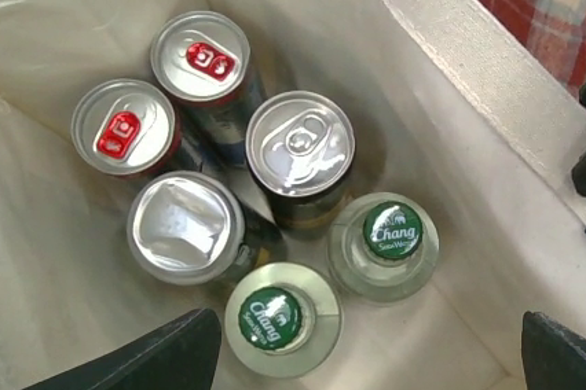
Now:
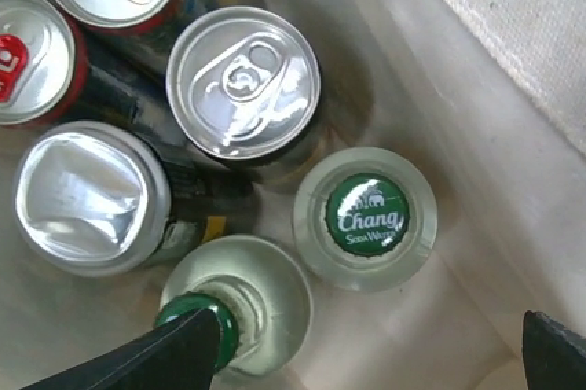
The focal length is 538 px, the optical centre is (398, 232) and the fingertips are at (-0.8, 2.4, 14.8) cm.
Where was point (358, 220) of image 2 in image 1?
[387, 233]
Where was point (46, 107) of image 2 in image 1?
[152, 161]
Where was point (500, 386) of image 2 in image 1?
out of view
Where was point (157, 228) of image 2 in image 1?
[234, 248]
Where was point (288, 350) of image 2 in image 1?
[326, 352]
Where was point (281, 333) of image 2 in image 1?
[326, 332]
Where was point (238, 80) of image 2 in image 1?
[296, 141]
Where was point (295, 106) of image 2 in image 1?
[336, 159]
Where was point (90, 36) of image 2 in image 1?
[182, 109]
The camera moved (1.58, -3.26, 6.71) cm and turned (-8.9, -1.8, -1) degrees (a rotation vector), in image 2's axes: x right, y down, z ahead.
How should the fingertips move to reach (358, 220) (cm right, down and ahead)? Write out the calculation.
Same point in image 1: (387, 233)
Lens distortion: small
Corrected for the turn = (387, 233) rotated by (8.9, 1.8, 1) degrees = (405, 149)
Parallax in y = 149 - 220 = -71 px
Pixels from centre = 149 - 232 = -83 px
Depth = (focal length * move down - pixels from centre * move ahead) / parallax = (538 * (-3.26) - (-83) * 6.71) / (-71) = (-1753.88 - (-556.93)) / (-71) = -1196.95 / (-71) = 16.9 cm
Right of the camera = (x - centre x) * depth / focal length = (358 - 398) * 16.9 / 538 = -1.3 cm
Down from the camera = (y - centre y) * depth / focal length = (220 - 232) * 16.9 / 538 = -0.4 cm
From the fingertips = (right, down, depth) - fingertips = (-1.3, -0.4, 16.9) - (-0.8, 2.4, 14.8) = (-0.5, -2.8, 2.1) cm
Between the fingers? no
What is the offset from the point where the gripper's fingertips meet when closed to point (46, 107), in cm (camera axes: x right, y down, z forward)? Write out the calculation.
Same point in image 1: (152, 161)
Lens distortion: small
Corrected for the turn = (152, 161) rotated by (8.9, 1.8, 1) degrees = (166, 71)
Parallax in x = 166 - 46 = 120 px
Pixels from centre = 166 - 398 = -232 px
Depth = (focal length * move right - pixels from centre * move ahead) / parallax = (538 * 1.58 - (-232) * 6.71) / 120 = (850.04 - (-1556.72)) / 120 = 2406.76 / 120 = 20.1 cm
Right of the camera ≈ -13.3 cm
Down from the camera ≈ -4.7 cm
From the fingertips = (right, down, depth) - fingertips = (-13.3, -4.7, 20.1) - (-0.8, 2.4, 14.8) = (-12.5, -7.1, 5.3) cm
Between the fingers? no
